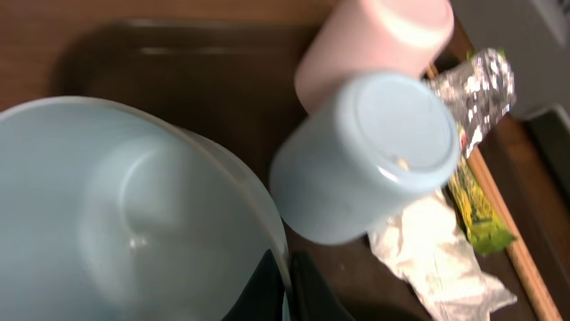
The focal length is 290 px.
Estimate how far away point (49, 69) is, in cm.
17.2
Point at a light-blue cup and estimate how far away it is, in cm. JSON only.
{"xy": [369, 155], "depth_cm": 10.7}
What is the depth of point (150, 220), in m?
0.12
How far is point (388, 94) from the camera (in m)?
0.12
